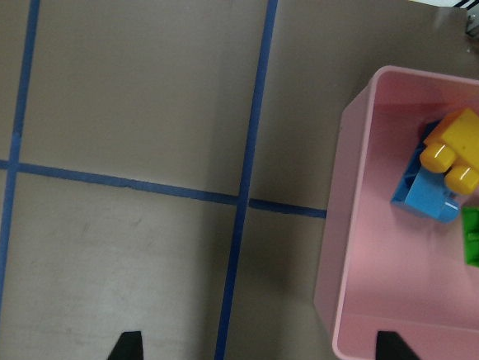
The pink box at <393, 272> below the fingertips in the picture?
No.
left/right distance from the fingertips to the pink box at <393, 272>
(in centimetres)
Estimate: 15.9 cm right.
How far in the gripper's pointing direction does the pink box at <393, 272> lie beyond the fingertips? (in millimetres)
247 mm or so.
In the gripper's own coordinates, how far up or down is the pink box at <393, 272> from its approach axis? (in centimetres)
The gripper should go 4.9 cm down.
